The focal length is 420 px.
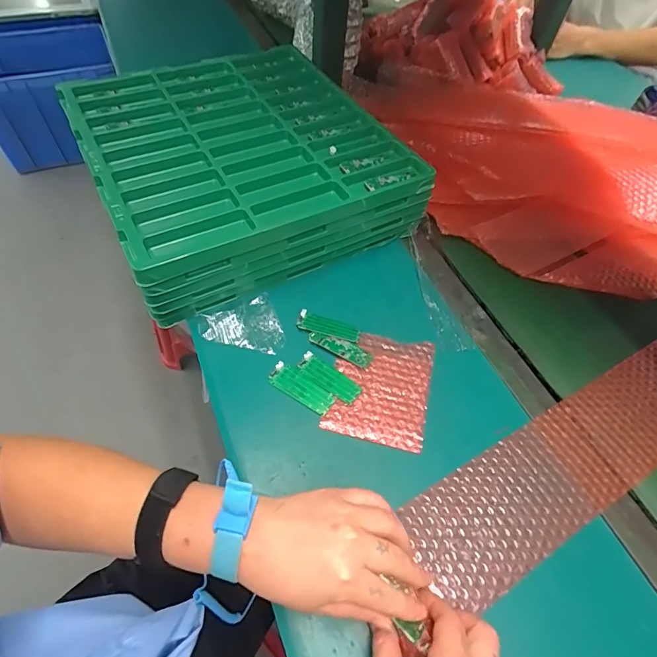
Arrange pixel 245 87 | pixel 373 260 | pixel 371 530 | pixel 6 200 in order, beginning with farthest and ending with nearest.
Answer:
pixel 6 200 > pixel 245 87 > pixel 373 260 > pixel 371 530

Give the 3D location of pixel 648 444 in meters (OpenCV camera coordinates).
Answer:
(0.322, 0.117, 0.418)

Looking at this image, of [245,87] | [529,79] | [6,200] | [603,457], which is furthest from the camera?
[6,200]

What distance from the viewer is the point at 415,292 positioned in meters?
0.52

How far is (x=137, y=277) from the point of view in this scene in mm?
405

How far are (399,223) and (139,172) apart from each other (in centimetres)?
112.3

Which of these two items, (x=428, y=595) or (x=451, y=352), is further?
(x=451, y=352)

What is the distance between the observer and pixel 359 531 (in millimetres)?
292

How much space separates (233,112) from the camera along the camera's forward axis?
57.8 centimetres

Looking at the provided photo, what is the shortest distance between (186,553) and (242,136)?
0.49 meters

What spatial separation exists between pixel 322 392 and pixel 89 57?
2.03 m

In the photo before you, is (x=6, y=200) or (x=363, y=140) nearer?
(x=363, y=140)

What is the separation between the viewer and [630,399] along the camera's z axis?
1.449ft

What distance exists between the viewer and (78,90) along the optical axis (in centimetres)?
162.3

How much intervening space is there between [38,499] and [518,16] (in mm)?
947

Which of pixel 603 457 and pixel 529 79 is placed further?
pixel 529 79

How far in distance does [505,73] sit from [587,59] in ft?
1.30

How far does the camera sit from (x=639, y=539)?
36.8 centimetres

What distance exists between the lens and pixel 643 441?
419 millimetres

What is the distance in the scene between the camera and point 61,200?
1716 mm

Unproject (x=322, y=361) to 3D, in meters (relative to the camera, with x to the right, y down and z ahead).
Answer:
(-0.006, 0.037, 0.457)

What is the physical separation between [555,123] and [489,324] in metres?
0.36

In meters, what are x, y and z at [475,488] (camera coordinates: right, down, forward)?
(0.137, 0.149, 0.386)
